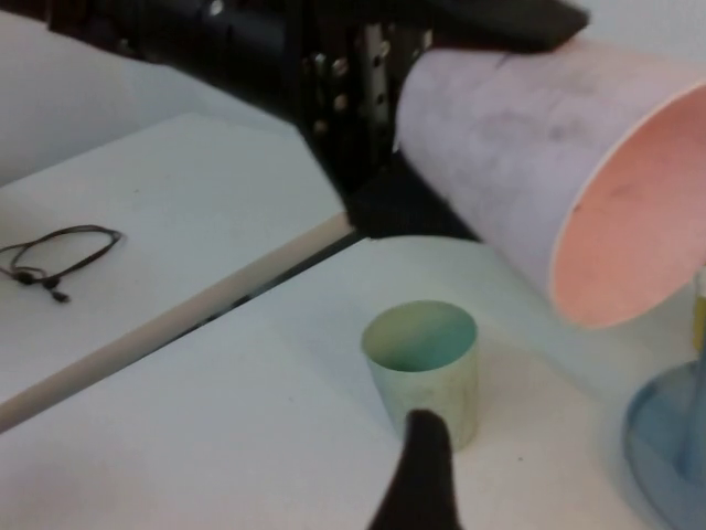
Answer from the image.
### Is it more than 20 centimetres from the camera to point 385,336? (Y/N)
Y.

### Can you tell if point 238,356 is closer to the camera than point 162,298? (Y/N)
Y.

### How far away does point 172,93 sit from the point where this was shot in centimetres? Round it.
Around 130 centimetres.

